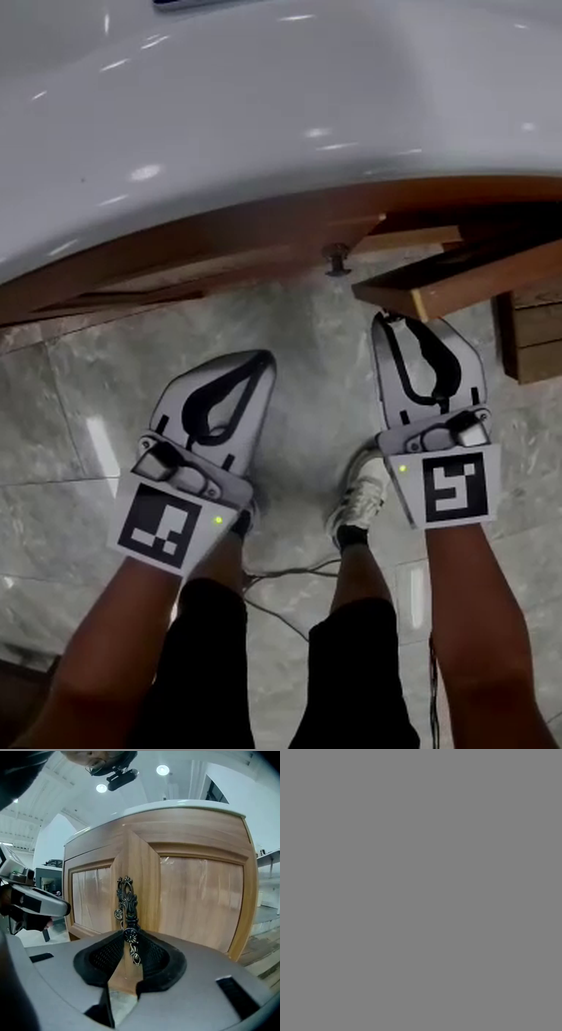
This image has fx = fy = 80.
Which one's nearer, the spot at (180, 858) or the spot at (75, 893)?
The spot at (180, 858)

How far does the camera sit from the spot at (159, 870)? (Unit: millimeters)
Roughly 147 millimetres

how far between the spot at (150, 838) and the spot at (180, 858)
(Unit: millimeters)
Roughly 68 millimetres

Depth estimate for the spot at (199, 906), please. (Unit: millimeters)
Roughly 134 millimetres

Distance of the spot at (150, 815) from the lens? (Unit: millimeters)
Roughly 136 millimetres

